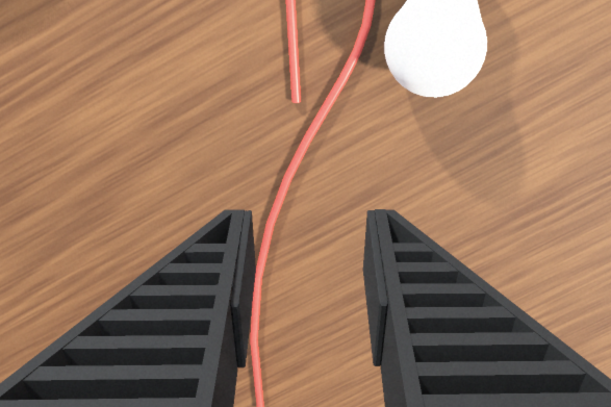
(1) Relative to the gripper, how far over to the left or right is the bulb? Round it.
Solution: Right: 4 centimeters
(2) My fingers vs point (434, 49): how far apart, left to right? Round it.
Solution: Right: 4 centimeters
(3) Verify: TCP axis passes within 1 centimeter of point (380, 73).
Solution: Nope
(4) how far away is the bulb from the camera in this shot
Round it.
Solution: ~18 centimeters
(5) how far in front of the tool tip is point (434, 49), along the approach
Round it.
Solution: ~9 centimeters
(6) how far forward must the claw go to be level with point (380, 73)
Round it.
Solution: ~12 centimeters
